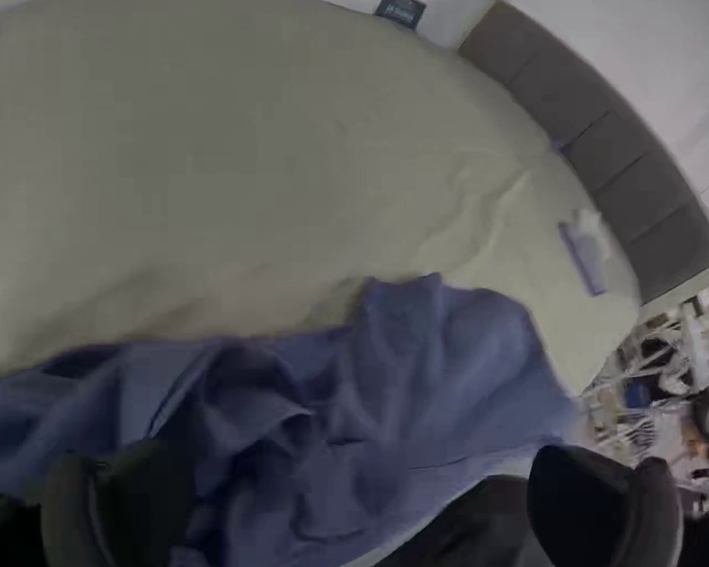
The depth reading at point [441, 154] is 41.4 cm.
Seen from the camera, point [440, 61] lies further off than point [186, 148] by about 53.2 cm.
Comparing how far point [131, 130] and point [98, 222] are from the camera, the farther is point [131, 130].
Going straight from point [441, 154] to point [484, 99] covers 47.8 cm.
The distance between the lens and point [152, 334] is 15.1 cm.
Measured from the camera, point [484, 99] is 70.5 cm away.
